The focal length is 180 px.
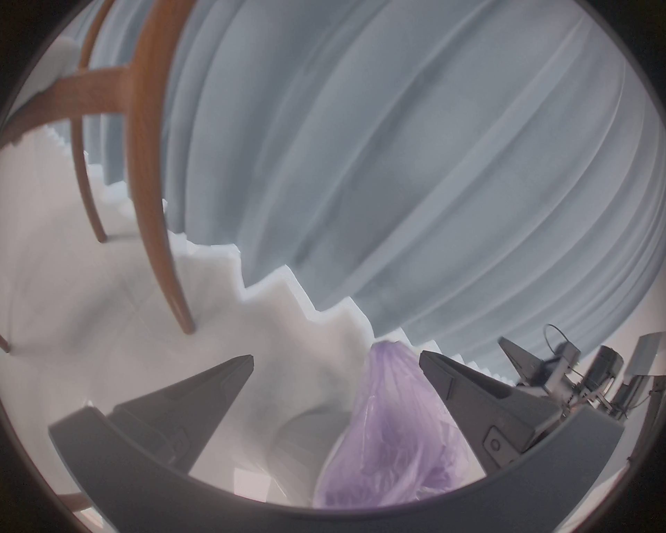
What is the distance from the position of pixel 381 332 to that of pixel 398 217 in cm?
34.7

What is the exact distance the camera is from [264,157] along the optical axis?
293 millimetres

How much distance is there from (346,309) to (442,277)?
0.30 m

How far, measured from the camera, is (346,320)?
537mm

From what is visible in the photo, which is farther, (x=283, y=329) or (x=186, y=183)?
(x=283, y=329)

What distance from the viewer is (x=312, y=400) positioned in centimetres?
33.9

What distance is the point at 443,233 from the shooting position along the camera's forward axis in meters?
0.35

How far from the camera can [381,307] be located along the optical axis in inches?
19.39

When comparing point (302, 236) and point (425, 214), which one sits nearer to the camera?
point (425, 214)

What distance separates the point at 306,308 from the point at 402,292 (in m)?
0.26

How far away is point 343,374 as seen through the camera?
417 millimetres

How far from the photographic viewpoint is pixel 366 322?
54.3 centimetres

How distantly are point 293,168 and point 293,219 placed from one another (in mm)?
118

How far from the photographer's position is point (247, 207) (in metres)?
0.37

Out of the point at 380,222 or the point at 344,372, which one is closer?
the point at 380,222

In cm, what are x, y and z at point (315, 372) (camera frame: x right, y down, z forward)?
(-4.4, 24.8, 38.7)

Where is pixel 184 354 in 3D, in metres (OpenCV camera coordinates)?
(-0.289, 0.169, 0.261)

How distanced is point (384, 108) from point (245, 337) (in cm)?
51.5

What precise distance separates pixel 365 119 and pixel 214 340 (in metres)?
0.49

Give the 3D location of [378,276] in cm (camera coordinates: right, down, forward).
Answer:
(12.4, 2.5, 48.3)

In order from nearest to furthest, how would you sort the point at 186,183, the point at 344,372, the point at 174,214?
1. the point at 186,183
2. the point at 174,214
3. the point at 344,372

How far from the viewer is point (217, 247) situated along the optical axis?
42.0 centimetres

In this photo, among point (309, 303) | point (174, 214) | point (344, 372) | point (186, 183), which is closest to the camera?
point (186, 183)
